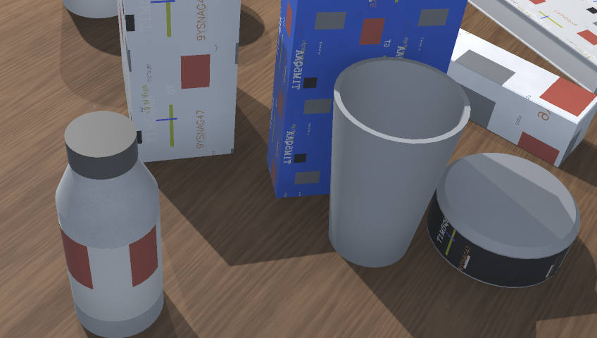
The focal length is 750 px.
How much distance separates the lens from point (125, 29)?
416 mm

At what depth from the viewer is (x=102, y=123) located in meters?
0.324

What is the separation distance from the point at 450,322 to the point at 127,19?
0.793 feet

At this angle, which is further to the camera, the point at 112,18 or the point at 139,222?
the point at 112,18

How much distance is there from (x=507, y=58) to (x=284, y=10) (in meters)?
0.205

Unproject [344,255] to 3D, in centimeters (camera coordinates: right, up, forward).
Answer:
(2.7, -5.1, 43.8)

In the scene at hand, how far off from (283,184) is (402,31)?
0.402ft

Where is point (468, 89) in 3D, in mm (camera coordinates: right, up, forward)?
(120, 57, 531)

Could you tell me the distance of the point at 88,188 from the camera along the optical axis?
1.056 ft

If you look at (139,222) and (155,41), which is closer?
(139,222)

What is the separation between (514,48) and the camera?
24.37 inches

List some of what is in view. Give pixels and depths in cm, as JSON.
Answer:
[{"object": "cup", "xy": [383, 165], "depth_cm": 37.0}, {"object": "can", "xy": [503, 220], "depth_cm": 42.5}, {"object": "bottle", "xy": [110, 227], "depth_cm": 32.9}]

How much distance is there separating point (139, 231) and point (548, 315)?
0.772 ft

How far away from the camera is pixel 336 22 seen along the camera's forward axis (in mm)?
385

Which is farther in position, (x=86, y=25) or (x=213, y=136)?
(x=86, y=25)

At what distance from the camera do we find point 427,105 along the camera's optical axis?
412mm

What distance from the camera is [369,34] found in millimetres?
394

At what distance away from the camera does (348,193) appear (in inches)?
15.68
